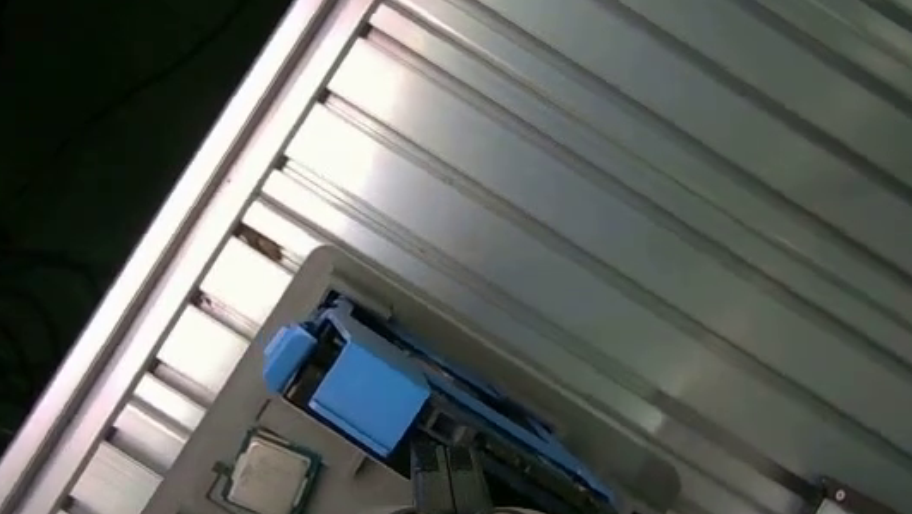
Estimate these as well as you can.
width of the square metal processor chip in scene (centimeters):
3.5
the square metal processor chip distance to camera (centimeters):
31.5
